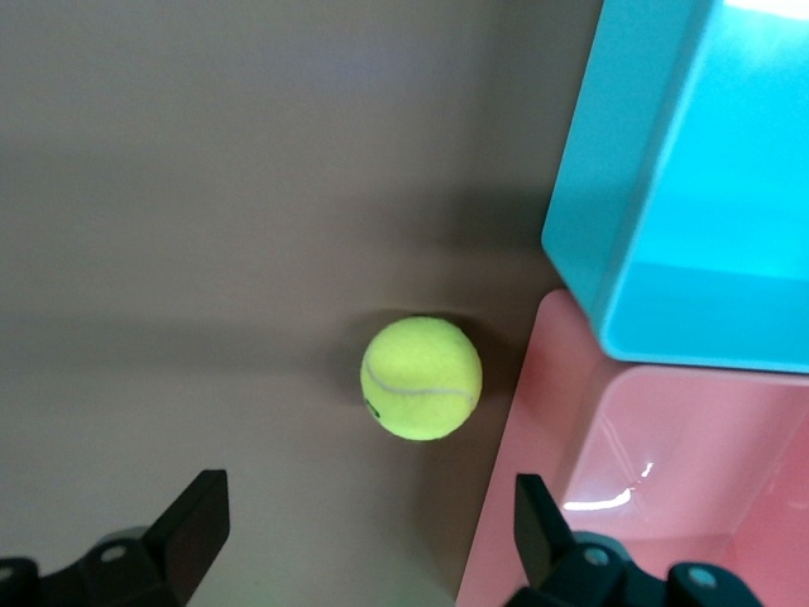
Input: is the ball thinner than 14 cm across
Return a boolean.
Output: True
